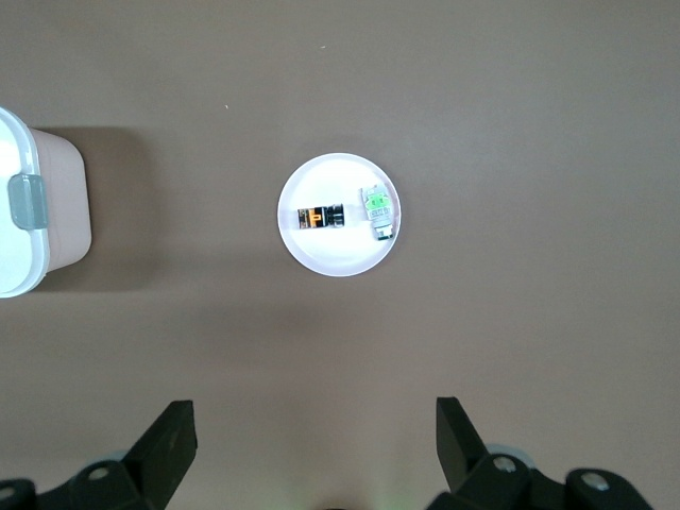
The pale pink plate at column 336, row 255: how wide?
That'd be about 18.4 cm.
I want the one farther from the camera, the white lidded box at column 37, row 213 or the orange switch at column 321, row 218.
I'd go with the orange switch.
